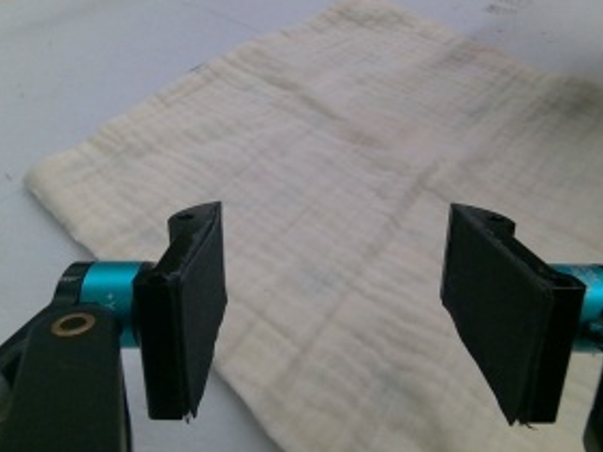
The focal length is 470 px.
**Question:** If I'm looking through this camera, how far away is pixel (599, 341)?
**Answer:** 74 mm

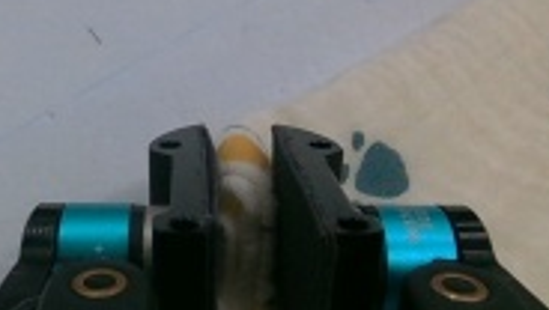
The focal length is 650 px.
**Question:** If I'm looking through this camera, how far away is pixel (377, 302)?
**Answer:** 79 mm

